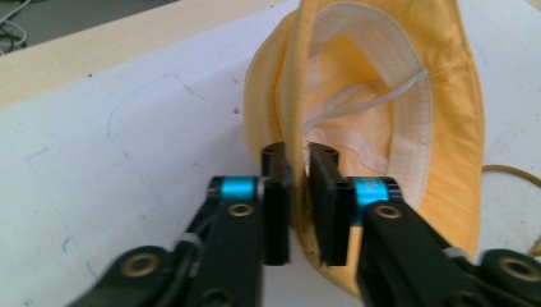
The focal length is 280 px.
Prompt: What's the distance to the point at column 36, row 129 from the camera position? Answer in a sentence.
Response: In this image, the depth of the point at column 36, row 129 is roughly 0.197 meters.

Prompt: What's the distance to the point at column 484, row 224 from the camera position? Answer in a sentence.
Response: In this image, the depth of the point at column 484, row 224 is roughly 0.237 meters.

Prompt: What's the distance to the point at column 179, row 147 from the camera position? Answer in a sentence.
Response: In this image, the depth of the point at column 179, row 147 is roughly 0.213 meters.

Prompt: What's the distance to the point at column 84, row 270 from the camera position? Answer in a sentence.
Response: In this image, the depth of the point at column 84, row 270 is roughly 0.166 meters.

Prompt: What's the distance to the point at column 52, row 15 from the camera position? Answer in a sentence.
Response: In this image, the depth of the point at column 52, row 15 is roughly 1.023 meters.

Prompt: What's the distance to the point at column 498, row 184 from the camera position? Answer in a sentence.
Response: In this image, the depth of the point at column 498, row 184 is roughly 0.260 meters.

